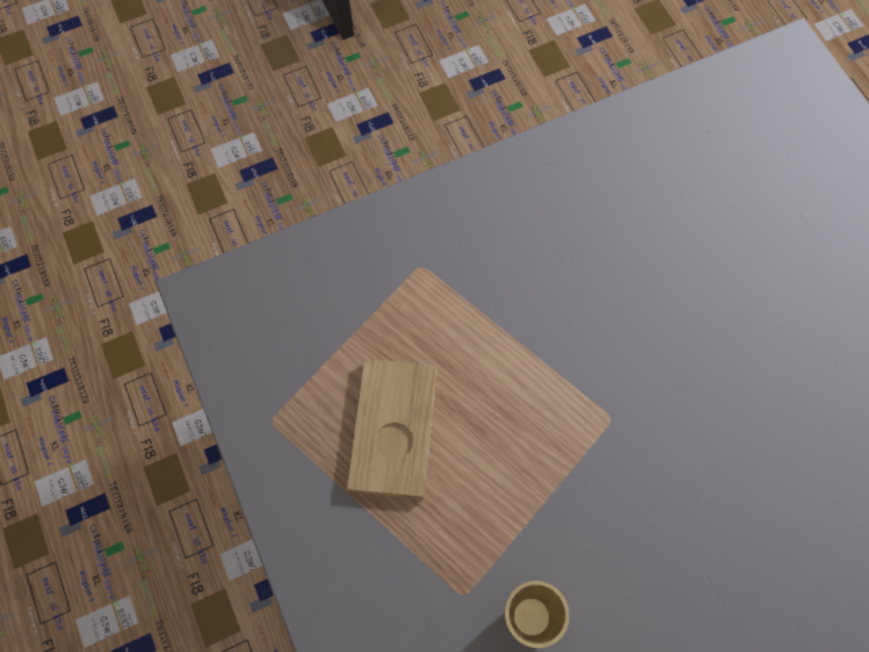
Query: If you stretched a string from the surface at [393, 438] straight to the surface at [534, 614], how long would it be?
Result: 9.2 inches.
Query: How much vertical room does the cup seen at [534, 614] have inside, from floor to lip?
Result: 2.3 inches.
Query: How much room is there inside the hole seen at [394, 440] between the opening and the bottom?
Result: 0.2 inches.
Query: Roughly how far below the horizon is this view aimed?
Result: 69 degrees.
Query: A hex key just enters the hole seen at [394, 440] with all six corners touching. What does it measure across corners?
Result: 1.6 inches.
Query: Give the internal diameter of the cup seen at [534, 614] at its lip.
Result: 2.1 inches.
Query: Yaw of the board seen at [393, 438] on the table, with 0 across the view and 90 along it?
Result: 84 degrees.
